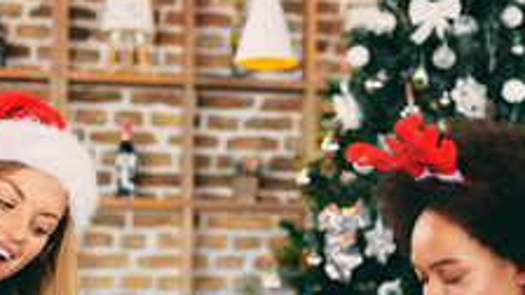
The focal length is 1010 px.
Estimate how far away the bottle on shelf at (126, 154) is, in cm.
474.2
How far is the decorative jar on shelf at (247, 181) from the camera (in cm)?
481.2
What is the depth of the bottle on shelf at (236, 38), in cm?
492.2
